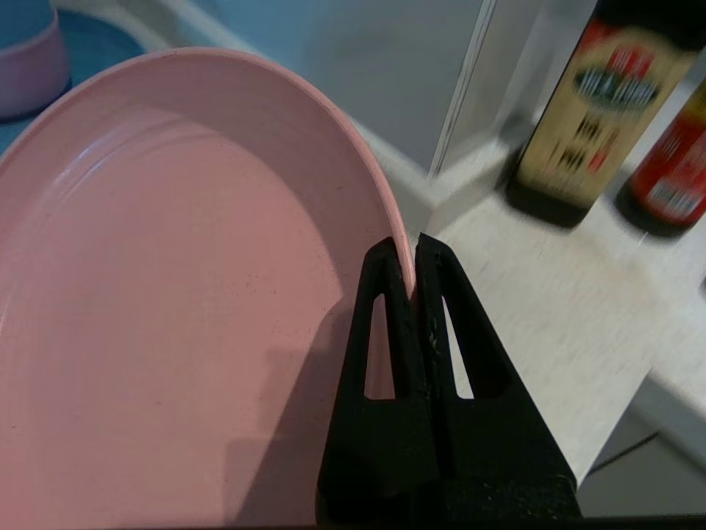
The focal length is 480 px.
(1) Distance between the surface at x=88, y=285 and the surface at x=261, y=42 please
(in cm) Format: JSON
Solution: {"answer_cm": 25.7}
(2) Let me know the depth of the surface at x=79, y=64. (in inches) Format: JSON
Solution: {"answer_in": 16.4}
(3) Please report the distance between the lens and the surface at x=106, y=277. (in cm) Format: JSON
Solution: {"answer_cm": 19.7}
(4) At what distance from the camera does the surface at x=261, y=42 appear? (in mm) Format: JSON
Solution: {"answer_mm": 377}
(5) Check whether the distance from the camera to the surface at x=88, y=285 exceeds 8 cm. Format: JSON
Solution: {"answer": true}
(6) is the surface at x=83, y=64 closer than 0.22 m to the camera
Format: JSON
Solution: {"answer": false}
